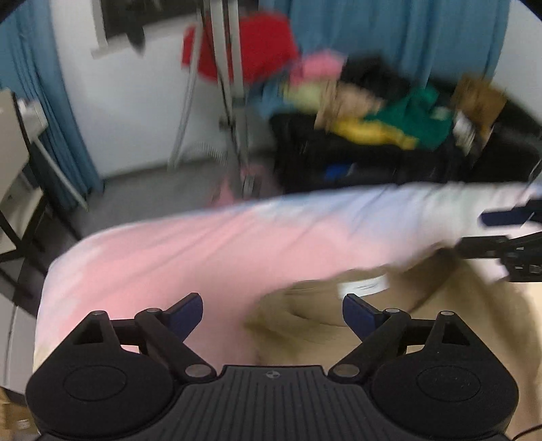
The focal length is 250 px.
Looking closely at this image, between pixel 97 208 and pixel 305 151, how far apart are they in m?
1.155

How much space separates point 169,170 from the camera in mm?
1305

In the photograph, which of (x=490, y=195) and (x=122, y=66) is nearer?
(x=490, y=195)

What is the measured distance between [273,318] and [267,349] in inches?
0.98

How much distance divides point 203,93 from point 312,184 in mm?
719

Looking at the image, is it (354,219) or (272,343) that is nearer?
(272,343)

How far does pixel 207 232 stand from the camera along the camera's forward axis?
0.227m

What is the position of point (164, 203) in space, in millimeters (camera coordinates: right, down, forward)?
(-546, -168, 1154)

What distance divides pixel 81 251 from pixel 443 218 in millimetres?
405

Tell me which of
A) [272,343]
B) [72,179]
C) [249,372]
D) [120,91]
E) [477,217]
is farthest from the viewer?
[72,179]

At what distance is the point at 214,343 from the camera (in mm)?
171

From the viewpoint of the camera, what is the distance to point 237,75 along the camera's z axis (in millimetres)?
707

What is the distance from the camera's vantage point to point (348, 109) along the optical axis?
732 mm

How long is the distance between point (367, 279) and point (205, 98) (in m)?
1.163

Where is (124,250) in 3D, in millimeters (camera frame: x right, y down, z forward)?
(-142, 12, 208)

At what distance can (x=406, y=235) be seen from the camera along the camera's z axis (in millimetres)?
240

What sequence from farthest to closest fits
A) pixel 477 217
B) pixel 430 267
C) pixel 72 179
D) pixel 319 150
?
pixel 72 179, pixel 319 150, pixel 477 217, pixel 430 267

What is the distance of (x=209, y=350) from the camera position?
16.7 cm

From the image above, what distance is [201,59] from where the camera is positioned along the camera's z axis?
2.246 ft

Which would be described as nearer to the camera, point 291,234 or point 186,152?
point 291,234

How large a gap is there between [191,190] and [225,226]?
1.068 meters

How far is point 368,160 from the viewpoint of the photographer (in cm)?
74.0

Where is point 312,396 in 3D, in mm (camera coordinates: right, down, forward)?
(9, 39, 53)
